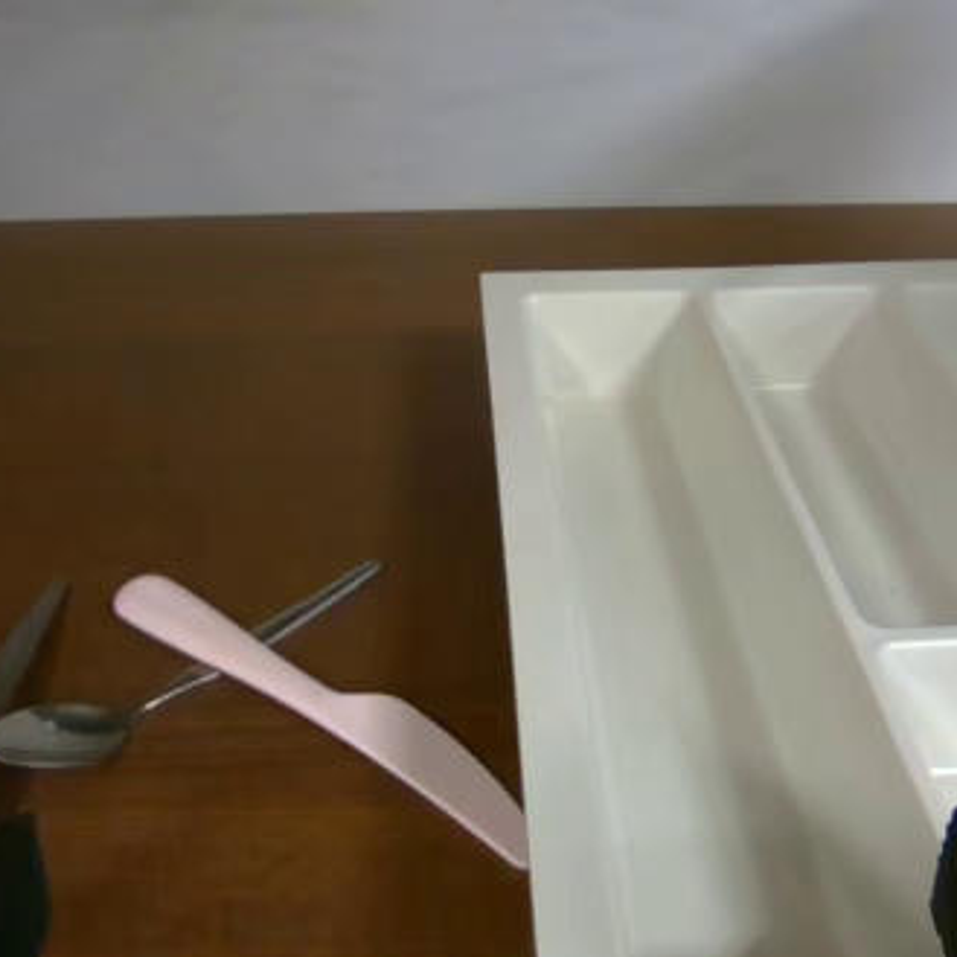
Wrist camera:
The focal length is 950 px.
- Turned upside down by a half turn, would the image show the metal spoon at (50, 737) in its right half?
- Yes.
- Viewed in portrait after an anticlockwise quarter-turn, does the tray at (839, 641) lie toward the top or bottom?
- Top.
